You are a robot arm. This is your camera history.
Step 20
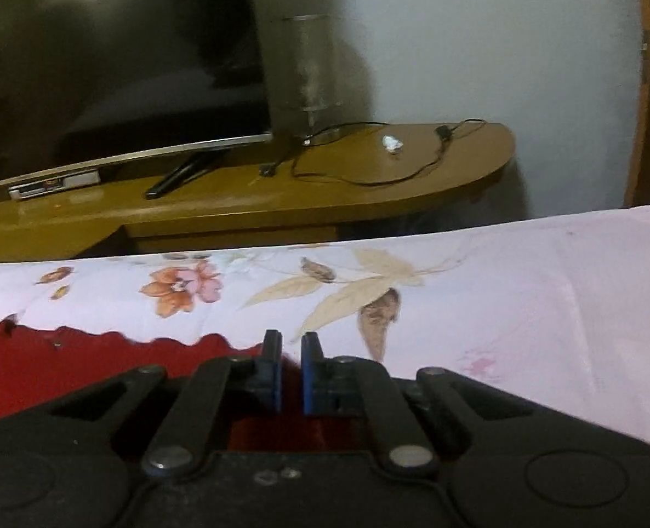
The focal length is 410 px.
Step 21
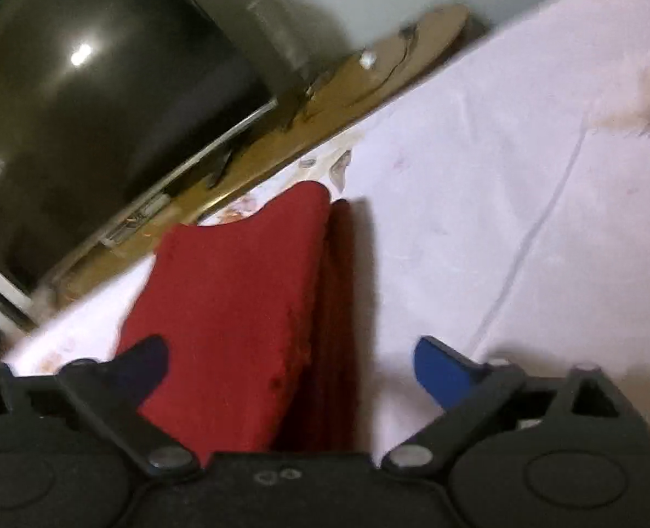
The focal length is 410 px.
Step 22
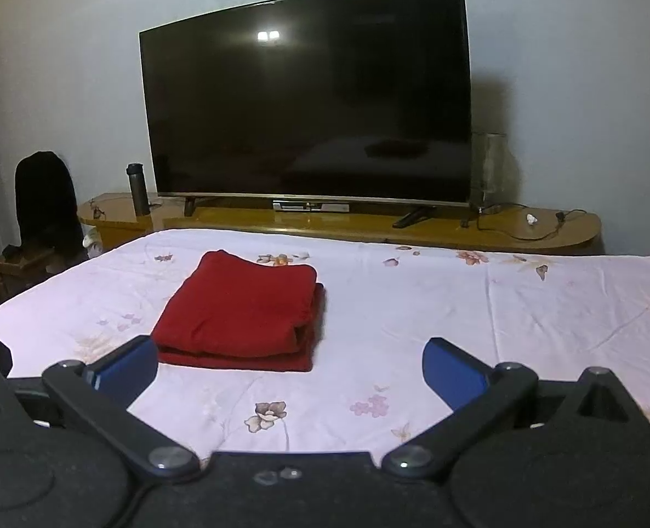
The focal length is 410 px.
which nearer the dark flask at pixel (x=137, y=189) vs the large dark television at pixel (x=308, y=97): The large dark television
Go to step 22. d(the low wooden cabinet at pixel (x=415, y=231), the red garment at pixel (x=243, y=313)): 78cm
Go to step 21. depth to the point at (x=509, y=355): 17cm
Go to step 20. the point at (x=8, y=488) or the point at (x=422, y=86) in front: The point at (x=8, y=488)
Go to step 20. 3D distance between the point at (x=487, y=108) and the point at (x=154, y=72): 80cm
